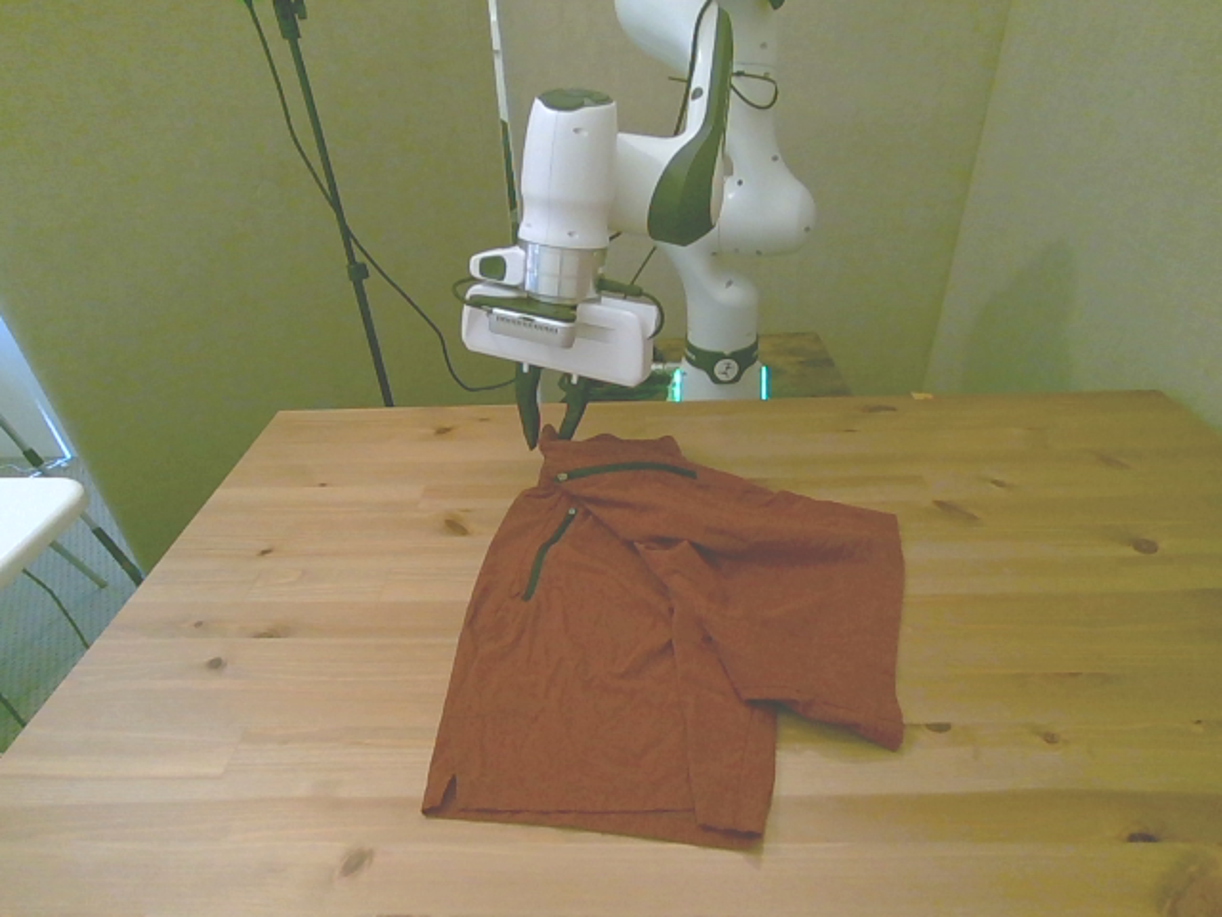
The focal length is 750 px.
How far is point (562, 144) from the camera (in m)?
0.641
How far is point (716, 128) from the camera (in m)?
0.730
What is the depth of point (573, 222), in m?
0.673
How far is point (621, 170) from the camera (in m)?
0.716
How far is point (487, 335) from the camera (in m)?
0.765
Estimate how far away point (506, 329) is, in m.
0.755
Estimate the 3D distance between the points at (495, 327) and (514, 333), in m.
0.022
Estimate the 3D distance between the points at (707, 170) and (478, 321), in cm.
26.9
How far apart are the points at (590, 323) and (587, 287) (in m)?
0.036
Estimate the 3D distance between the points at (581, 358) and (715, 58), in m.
0.328
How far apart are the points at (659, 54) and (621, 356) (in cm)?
34.9
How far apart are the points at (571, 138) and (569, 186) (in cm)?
3.9
